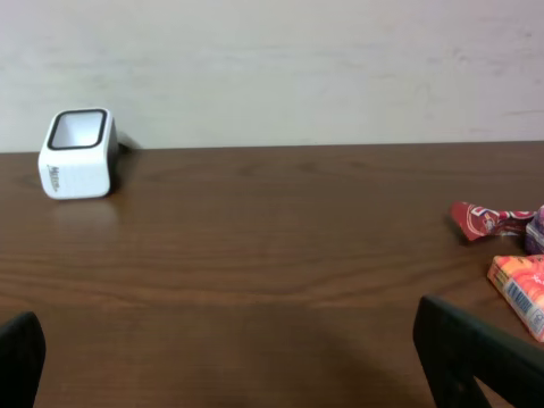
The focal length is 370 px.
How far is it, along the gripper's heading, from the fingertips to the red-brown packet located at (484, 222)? 24.6 centimeters
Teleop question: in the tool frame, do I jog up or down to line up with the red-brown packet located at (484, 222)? Down
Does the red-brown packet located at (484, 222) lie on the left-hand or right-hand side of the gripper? Right
